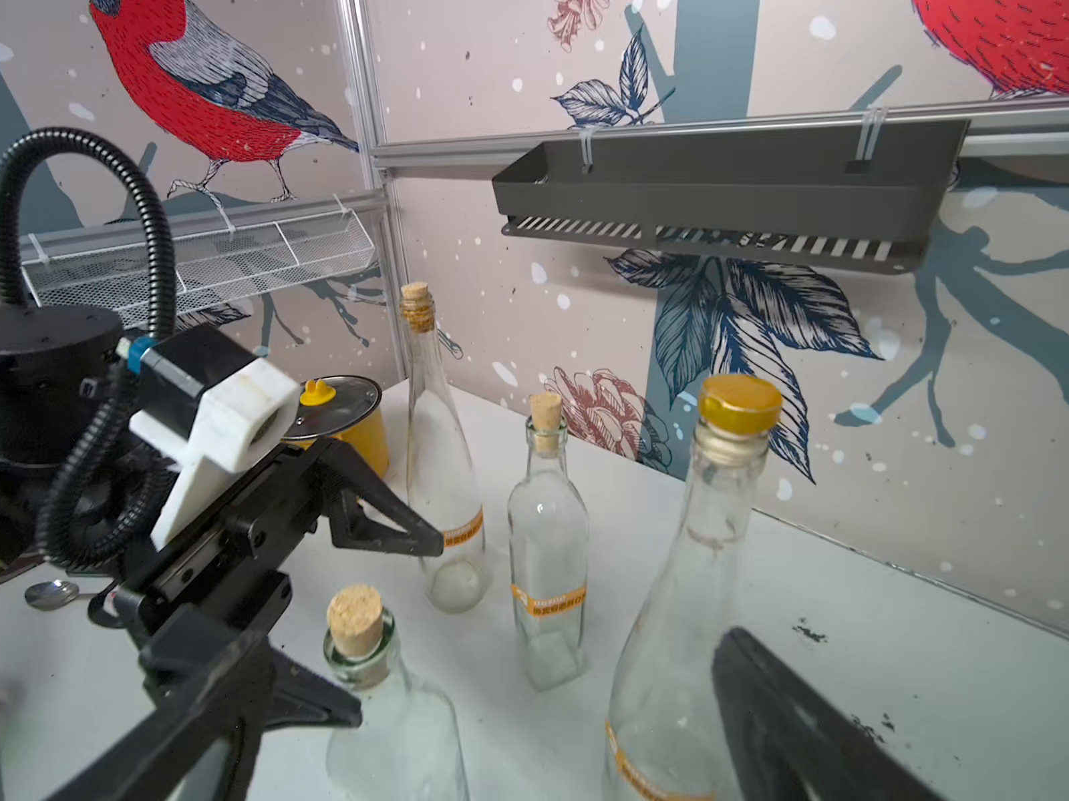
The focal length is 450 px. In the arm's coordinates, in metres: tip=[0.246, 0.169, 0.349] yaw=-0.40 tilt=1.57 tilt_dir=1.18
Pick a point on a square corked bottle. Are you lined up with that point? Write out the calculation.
Square corked bottle: at (551, 526)
Spot straight below the gripper: below the image
Offset right in the image ≈ 0.032 m
Offset up in the image ≈ 0.194 m
Image right, in the arm's axes = (cos(yaw), sin(yaw)) = (cos(-0.40), sin(-0.40)) = (0.921, -0.389)
Image up, in the arm's axes = (-sin(yaw), cos(yaw)) = (0.389, 0.921)
Move = offset right × image right + offset up × image up = 0.032 × (0.921, -0.389) + 0.194 × (0.389, 0.921) = (0.105, 0.166) m
Goal = tip + move = (0.246, 0.169) + (0.105, 0.166) = (0.351, 0.335) m
Distance to move = √(0.105² + 0.166²) = 0.196 m
Lined up (within 0.02 m)? 0.196 ≥ 0.02, so no
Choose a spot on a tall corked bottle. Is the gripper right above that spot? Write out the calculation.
Tall corked bottle: at (440, 450)
Spot straight below the gripper: below the image
Offset right in the image ≈ -0.059 m
Offset up in the image ≈ 0.281 m
Image right, in the arm's axes = (cos(yaw), sin(yaw)) = (cos(-0.40), sin(-0.40)) = (0.921, -0.389)
Image up, in the arm's axes = (-sin(yaw), cos(yaw)) = (0.389, 0.921)
Move = offset right × image right + offset up × image up = -0.059 × (0.921, -0.389) + 0.281 × (0.389, 0.921) = (0.055, 0.282) m
Goal = tip + move = (0.246, 0.169) + (0.055, 0.282) = (0.301, 0.451) m
Distance to move = √(0.055² + 0.282²) = 0.287 m
Lined up (within 0.02 m)? 0.287 ≥ 0.02, so no
